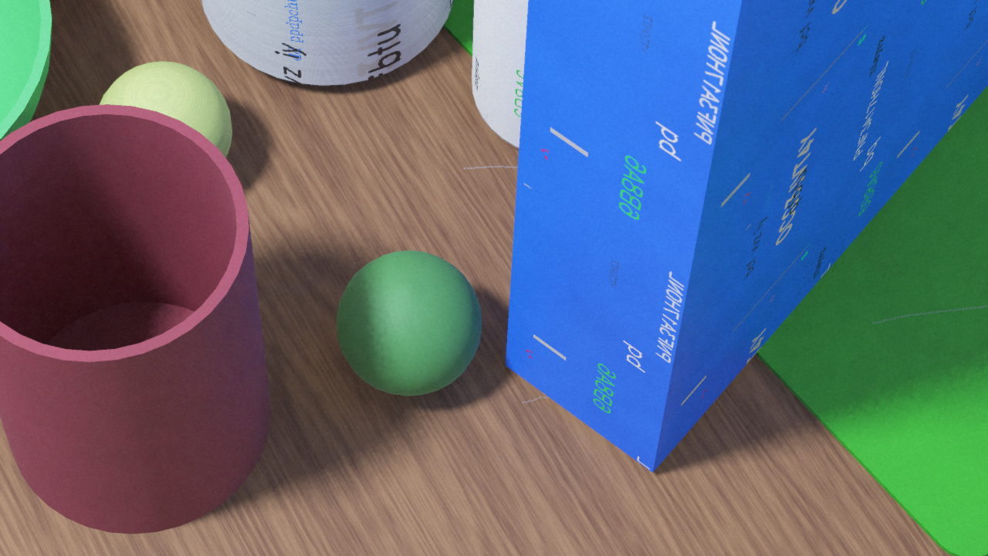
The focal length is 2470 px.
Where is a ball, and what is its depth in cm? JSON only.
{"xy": [409, 323], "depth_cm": 67.2}
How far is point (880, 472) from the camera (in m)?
0.694
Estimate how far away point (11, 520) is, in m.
0.682
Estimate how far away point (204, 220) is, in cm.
65.9
